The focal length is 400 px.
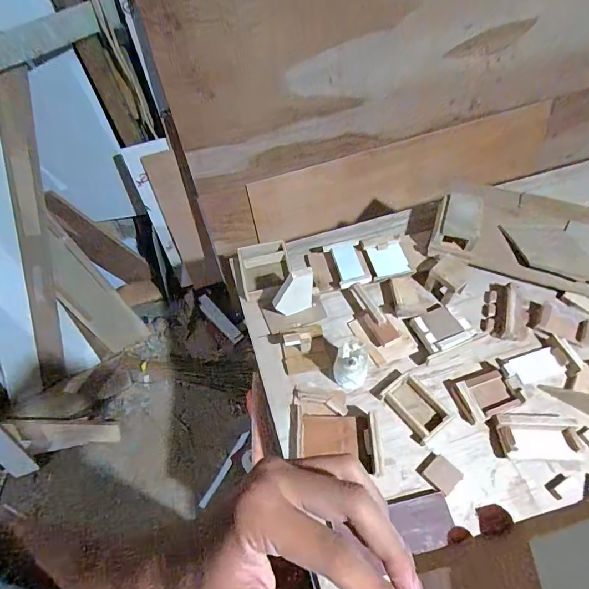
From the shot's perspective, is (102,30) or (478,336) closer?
(478,336)

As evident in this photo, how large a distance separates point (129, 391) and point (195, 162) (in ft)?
3.130

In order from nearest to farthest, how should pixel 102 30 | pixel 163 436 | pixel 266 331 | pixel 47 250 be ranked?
pixel 266 331 → pixel 102 30 → pixel 47 250 → pixel 163 436

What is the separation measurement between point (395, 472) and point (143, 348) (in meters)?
1.308

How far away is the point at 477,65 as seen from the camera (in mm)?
1402

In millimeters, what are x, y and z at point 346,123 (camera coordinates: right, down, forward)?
(174, -569, 1345)

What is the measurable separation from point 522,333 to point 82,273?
1.491m

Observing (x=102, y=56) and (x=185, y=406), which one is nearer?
(x=102, y=56)

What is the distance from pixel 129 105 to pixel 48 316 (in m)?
0.860

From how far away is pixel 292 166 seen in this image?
138.5 centimetres

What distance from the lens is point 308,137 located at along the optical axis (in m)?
1.329

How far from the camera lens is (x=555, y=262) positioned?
903mm

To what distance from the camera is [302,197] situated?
153.1 centimetres

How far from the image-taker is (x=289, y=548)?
0.192 metres

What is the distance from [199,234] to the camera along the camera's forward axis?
1.557 meters

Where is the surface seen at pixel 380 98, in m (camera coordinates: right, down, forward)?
(0.289, -0.655, 1.353)

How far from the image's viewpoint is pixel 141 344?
1736 millimetres

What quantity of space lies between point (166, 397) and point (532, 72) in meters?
1.872

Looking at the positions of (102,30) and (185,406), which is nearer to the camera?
(102,30)

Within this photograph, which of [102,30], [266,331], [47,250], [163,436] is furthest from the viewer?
[163,436]

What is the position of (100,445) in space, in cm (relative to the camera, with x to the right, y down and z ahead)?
(-76.3, 59.5, 158.9)

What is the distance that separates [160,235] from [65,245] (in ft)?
1.127

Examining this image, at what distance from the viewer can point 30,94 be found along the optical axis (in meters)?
1.295
